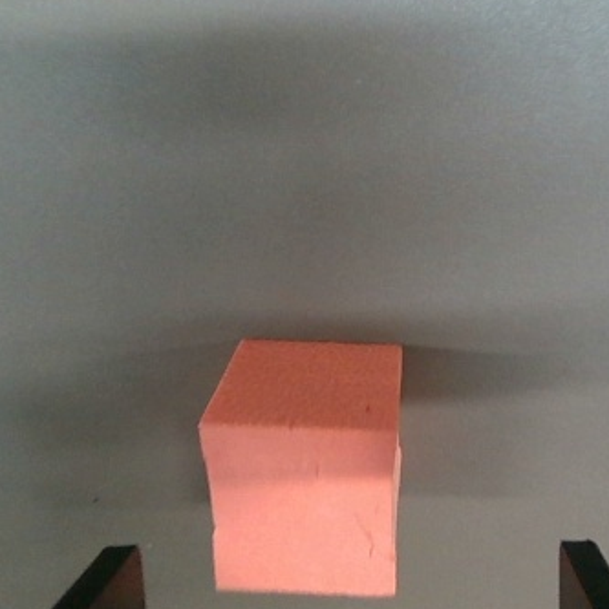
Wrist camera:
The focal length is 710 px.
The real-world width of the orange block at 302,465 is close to 6.0 cm.
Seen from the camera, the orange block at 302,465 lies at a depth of 21.8 cm.
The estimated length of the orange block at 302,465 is 8.6 cm.
